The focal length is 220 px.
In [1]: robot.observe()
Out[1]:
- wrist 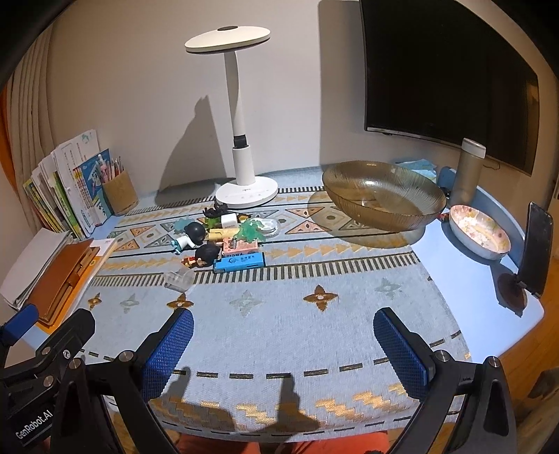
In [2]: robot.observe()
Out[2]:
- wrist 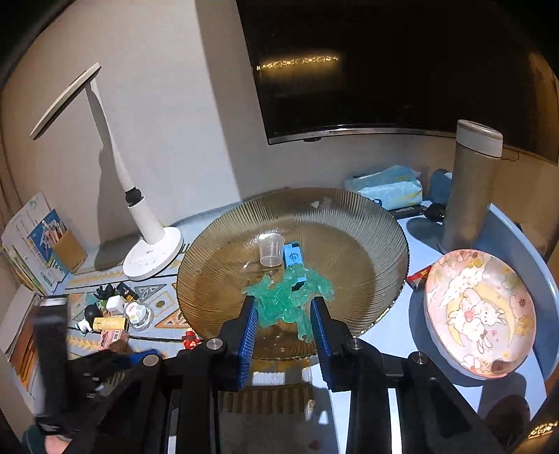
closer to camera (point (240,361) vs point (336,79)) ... point (240,361)
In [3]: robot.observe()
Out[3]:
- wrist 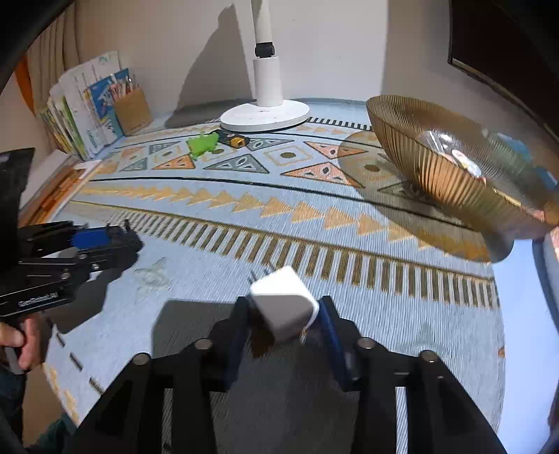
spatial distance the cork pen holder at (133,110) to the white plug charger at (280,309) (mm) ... 620
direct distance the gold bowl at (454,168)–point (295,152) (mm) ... 185
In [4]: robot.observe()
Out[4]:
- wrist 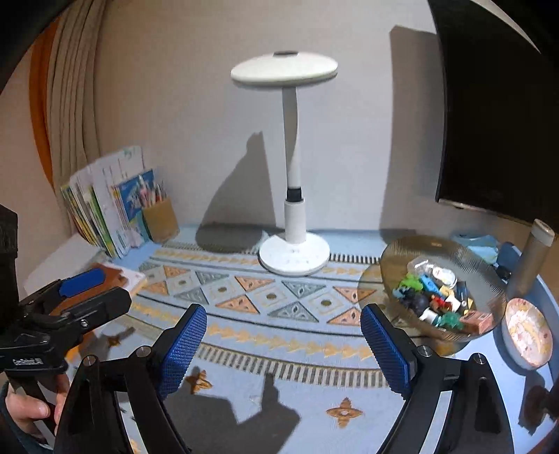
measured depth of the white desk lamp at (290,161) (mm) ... 405
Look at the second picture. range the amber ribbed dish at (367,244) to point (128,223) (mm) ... 568
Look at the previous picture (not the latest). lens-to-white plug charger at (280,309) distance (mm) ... 103
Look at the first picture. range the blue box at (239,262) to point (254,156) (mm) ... 363
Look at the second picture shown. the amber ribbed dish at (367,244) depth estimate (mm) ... 290
